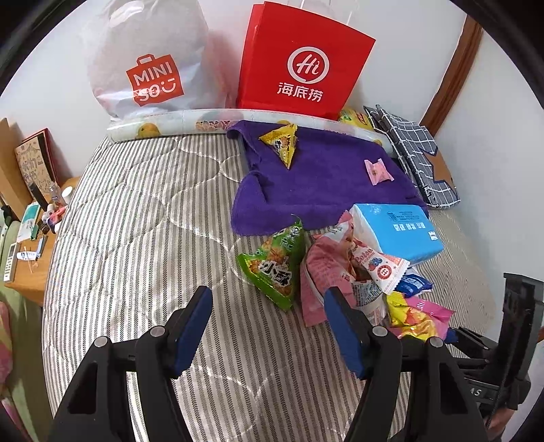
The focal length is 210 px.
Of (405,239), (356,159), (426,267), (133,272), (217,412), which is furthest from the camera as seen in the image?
(356,159)

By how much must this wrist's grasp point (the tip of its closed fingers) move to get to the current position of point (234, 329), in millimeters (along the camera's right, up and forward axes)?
(-32, -53, 50)

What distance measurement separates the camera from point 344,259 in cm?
17.3

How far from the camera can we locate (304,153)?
0.360 metres

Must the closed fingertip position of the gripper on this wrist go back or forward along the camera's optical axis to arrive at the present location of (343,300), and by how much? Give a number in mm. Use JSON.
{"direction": "back", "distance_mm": 33}

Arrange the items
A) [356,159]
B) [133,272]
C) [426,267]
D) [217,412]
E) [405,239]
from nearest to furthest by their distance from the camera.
1. [217,412]
2. [133,272]
3. [405,239]
4. [426,267]
5. [356,159]

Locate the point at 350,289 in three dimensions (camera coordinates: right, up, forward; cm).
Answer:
(6.8, -4.4, 16.1)

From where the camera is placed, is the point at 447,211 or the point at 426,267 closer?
the point at 426,267

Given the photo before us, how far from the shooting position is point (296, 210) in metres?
0.231

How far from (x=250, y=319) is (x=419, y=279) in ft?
0.653

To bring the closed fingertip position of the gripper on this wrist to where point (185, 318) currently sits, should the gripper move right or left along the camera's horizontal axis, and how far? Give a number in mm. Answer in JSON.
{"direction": "left", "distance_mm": 37}

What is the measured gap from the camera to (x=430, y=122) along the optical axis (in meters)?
0.516

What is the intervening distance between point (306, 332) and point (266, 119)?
0.342 meters

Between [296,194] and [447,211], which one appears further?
[447,211]

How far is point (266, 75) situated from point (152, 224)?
1.095 ft

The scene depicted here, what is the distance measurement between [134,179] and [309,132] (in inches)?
12.67

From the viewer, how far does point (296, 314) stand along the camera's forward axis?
0.662 ft

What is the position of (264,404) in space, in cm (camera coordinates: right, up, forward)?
(-0.3, -15.2, 14.5)

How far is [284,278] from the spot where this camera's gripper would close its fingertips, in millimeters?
66

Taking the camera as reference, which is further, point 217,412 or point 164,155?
point 164,155

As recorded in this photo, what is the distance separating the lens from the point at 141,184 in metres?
0.252

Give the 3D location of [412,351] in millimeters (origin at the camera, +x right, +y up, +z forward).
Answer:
(59, -48, 61)

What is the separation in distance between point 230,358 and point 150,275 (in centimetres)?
11.5

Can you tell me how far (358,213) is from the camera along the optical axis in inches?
9.00

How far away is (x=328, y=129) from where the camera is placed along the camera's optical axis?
0.376 metres

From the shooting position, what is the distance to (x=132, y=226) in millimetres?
215
